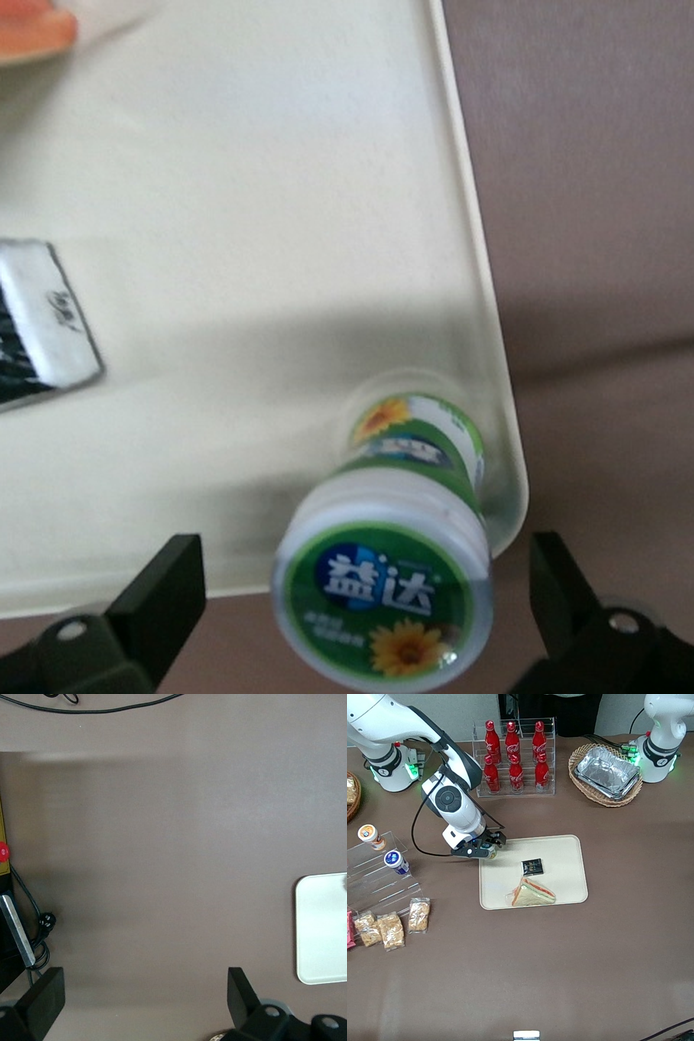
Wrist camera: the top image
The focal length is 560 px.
the tray seen at (229, 362) separation from fingertips ... 0.094 m
the green gum seen at (397, 555) L-R distance from jaws ... 0.008 m to the right
